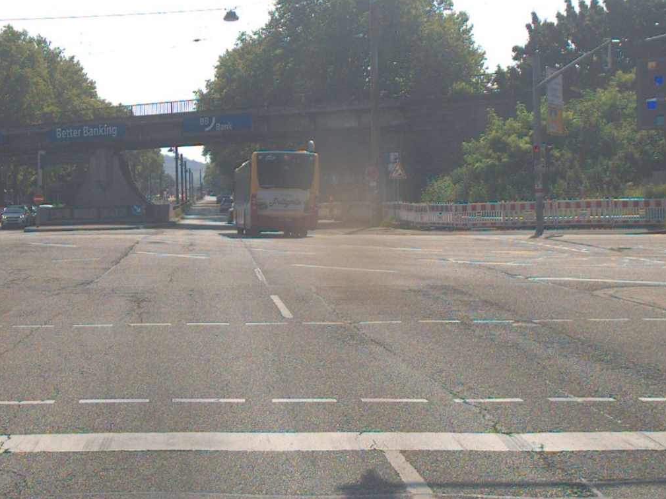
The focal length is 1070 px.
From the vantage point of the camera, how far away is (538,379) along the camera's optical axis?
9206 millimetres

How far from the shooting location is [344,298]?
16.4 m

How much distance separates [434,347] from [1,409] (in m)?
4.99

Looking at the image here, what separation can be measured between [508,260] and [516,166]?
24.8 m

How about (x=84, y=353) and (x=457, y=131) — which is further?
(x=457, y=131)

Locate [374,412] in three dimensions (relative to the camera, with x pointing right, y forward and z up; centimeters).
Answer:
(30, 780, -112)

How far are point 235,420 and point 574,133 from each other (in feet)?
146

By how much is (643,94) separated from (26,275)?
3140 centimetres

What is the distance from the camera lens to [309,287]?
18.1 m

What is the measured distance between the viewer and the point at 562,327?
12748 millimetres

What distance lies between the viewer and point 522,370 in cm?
966

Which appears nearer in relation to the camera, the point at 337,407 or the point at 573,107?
the point at 337,407

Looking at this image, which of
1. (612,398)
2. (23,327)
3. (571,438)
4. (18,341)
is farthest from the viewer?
(23,327)

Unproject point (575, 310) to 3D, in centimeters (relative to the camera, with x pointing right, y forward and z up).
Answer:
(319, 1456, -76)

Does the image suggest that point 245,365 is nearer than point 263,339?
Yes

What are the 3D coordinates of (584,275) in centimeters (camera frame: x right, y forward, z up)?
(461, 2020, -43)

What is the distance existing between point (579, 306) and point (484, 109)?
4212cm

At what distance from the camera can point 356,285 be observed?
18505mm

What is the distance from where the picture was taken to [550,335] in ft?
40.1

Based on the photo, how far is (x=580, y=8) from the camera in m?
75.0

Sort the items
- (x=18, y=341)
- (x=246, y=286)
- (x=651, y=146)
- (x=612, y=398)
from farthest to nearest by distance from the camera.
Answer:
(x=651, y=146) → (x=246, y=286) → (x=18, y=341) → (x=612, y=398)

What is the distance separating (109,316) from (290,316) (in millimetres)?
2373

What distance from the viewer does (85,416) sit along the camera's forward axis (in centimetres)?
741
